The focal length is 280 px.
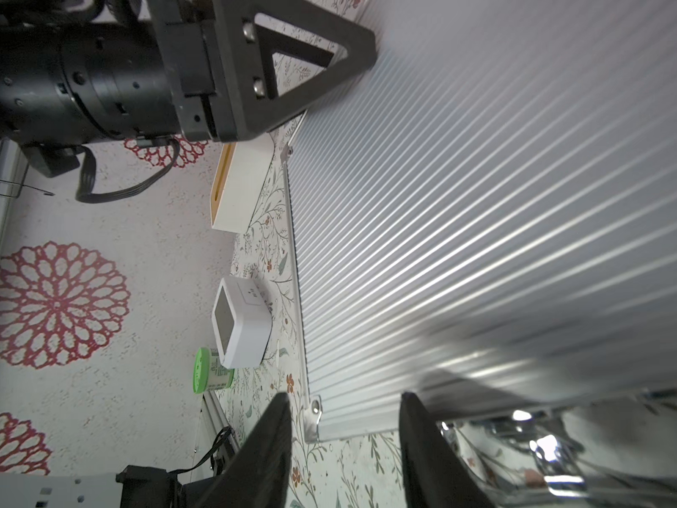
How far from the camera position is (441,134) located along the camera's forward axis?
0.110m

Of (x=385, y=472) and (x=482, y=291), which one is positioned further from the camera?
(x=385, y=472)

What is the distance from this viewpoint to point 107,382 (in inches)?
22.75

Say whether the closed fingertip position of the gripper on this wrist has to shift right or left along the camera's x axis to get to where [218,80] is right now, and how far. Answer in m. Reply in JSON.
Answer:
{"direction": "left", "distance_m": 0.057}

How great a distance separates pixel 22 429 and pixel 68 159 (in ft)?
1.977

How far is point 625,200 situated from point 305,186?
167 mm

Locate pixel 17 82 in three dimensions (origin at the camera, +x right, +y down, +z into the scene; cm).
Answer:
(-16.3, -8.1, 14.7)

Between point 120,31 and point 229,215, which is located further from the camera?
point 229,215

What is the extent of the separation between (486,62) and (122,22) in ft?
0.582

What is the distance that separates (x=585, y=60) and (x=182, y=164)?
0.709 m

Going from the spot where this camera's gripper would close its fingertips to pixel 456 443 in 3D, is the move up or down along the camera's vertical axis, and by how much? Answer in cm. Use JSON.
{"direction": "down", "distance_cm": 4.3}

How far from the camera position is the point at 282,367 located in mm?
339

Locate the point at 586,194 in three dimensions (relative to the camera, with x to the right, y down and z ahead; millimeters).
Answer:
(63, -14, 70)

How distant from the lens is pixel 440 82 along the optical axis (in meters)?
0.115

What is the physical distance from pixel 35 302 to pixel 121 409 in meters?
0.246

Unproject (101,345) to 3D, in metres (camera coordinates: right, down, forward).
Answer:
(-0.466, 0.168, 0.570)

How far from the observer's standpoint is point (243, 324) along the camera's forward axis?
14.17 inches

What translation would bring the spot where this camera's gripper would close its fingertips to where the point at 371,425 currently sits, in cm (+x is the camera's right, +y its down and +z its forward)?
(1.1, 1.7, 2.4)

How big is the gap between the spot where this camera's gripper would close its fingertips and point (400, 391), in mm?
26

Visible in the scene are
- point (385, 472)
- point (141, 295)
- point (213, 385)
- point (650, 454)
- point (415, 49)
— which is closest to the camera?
point (650, 454)

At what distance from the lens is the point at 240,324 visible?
0.359 metres

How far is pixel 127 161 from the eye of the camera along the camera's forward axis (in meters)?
0.583

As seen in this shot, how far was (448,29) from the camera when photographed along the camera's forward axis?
0.117 metres

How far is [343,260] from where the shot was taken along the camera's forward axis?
15.1 centimetres

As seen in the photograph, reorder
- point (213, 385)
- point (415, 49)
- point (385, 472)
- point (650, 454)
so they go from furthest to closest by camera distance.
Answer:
point (213, 385)
point (385, 472)
point (415, 49)
point (650, 454)

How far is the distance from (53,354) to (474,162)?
2.441ft

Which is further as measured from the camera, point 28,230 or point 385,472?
point 28,230
